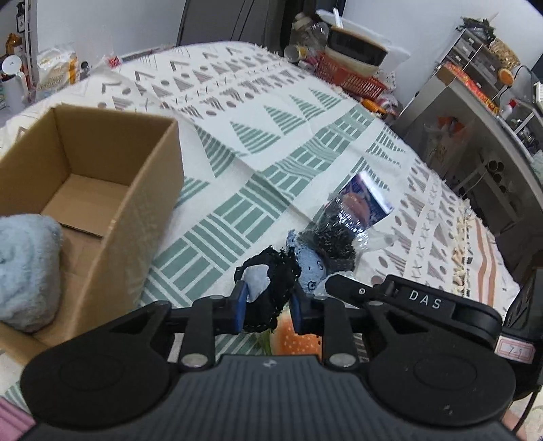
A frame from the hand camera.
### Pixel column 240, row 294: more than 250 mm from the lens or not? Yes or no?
No

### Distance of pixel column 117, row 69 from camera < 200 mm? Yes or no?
No

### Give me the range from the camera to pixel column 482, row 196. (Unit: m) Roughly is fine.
0.78

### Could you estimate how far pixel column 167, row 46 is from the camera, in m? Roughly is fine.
1.13

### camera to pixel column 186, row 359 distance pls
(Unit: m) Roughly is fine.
0.06

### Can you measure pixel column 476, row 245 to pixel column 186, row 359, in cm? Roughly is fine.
57

